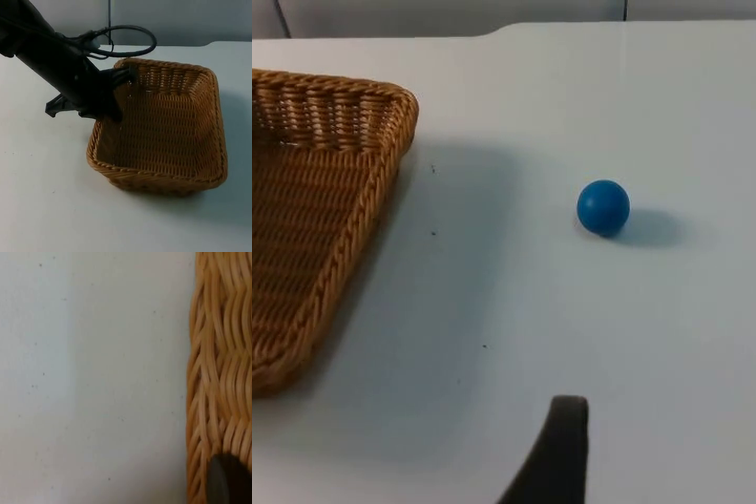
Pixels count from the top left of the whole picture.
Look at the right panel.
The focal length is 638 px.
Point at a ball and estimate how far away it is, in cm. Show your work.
Position in the image: (601, 207)
Endpoints: (590, 232), (615, 182)
Size in pixels = √((615 - 590)² + (232 - 182)²) = 56 px
Actual size ≈ 4.2 cm
Depth = focal length · actual size / size in pixels = 638 · 4.2 / 56 = 47.9 cm
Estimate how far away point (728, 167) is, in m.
0.555
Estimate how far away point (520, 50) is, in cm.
66.2
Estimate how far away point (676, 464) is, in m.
0.386
